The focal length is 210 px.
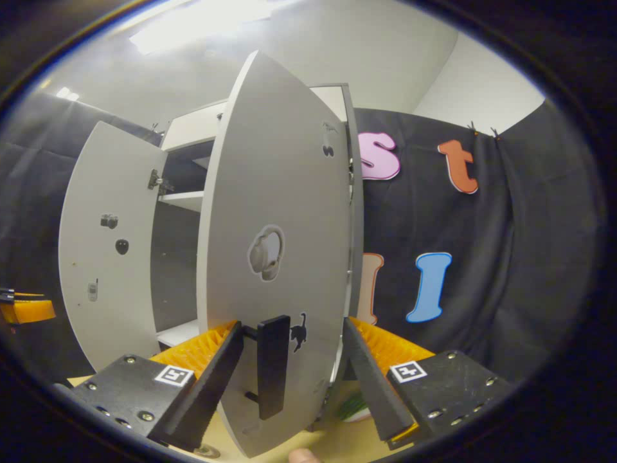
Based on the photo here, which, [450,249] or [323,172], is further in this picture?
[450,249]

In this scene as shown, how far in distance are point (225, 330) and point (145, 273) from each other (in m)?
0.443

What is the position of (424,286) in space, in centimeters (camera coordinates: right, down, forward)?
(44.2, 22.9, 66.8)

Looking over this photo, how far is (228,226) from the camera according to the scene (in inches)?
5.78

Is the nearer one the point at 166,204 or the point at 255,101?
the point at 255,101

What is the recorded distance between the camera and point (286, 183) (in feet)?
0.682

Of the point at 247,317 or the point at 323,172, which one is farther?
the point at 323,172

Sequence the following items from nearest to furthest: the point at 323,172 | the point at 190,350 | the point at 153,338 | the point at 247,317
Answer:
the point at 190,350 < the point at 247,317 < the point at 323,172 < the point at 153,338

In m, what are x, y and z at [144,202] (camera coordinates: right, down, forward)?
(-0.402, -0.087, 0.390)

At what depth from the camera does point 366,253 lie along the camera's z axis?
0.702 m

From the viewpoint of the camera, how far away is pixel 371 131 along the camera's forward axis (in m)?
0.745

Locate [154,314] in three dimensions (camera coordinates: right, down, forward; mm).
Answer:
(-411, 255, 402)

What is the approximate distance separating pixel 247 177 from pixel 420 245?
27.57 inches

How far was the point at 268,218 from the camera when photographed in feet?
0.605

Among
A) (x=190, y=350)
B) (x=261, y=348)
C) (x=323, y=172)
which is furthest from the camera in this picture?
(x=323, y=172)

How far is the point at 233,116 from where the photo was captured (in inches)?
5.80

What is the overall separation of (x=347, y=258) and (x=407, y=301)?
523mm

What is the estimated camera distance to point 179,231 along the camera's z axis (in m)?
0.530

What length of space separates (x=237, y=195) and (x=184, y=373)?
0.142m

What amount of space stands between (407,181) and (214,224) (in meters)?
0.745

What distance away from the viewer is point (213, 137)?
0.408 m

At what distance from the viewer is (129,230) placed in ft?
1.142

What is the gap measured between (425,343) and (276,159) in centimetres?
93.1
